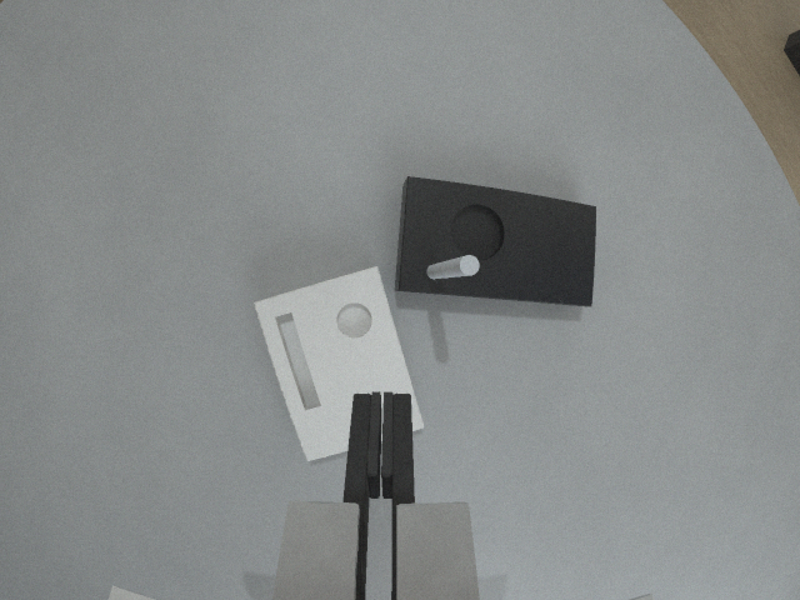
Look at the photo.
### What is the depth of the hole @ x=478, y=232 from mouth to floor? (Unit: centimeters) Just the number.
0.4

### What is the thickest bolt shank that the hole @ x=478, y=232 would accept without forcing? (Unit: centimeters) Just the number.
2.0

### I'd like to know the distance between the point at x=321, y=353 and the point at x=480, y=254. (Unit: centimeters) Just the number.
6.8

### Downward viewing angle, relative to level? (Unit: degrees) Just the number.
83

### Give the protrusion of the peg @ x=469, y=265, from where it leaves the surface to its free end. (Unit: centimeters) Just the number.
4.3

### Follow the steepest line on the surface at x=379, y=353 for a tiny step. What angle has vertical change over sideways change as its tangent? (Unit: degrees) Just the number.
0

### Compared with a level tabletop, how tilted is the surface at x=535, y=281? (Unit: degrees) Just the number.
0

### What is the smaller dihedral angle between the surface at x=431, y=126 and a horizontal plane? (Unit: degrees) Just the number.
0

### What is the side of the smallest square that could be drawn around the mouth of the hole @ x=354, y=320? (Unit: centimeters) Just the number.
1.2

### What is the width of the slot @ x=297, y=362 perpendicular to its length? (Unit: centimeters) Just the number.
0.6

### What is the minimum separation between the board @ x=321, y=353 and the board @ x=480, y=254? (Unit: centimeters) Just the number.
0.4

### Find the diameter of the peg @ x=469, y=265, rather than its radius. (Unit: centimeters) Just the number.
0.5

